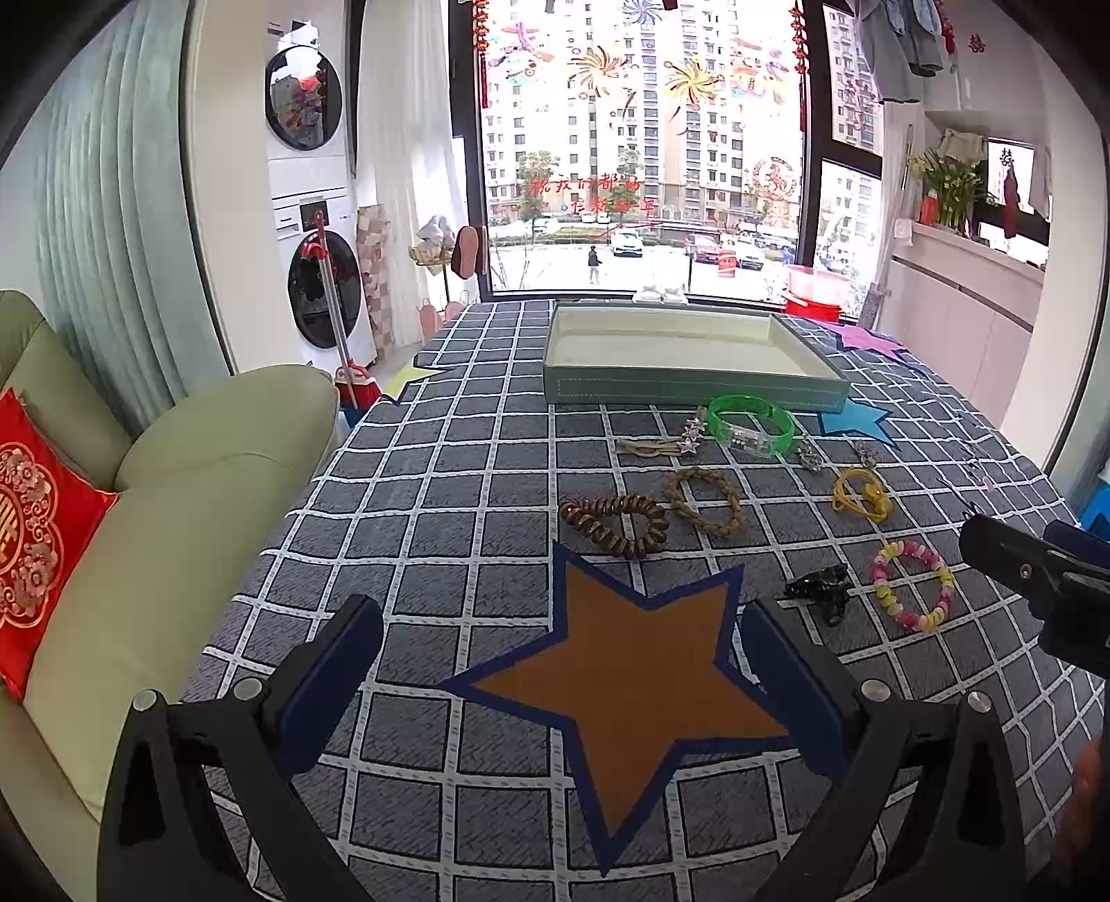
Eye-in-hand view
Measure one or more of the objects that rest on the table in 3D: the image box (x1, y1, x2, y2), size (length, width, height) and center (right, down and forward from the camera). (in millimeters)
1. brown braided bracelet: [559, 495, 669, 560], [56, 37, 19], [34, 40, 231] mm

